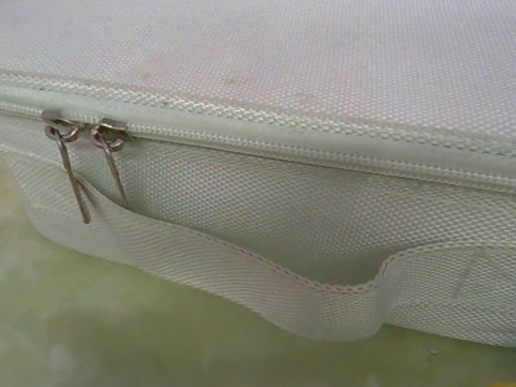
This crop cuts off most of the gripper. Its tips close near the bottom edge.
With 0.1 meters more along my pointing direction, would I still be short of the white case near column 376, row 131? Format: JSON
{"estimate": false}
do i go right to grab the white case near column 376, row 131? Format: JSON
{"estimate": true}
